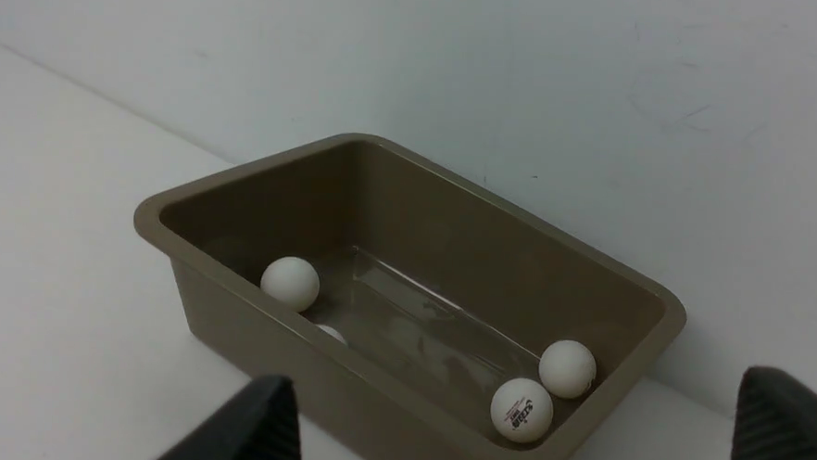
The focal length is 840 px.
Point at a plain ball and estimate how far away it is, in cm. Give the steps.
Pixel: (291, 282)
Edges: (268, 266), (316, 296)
Span in the image = sqrt((316 - 268)^2 + (296 - 266)^2) = 57 px
Physical span ≈ 3.9 cm
Depth = focal length * physical span / span in the image = 840 * 3.9 / 57 = 57.5 cm
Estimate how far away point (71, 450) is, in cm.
46.7
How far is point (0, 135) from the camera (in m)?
0.724
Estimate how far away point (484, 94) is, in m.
0.633
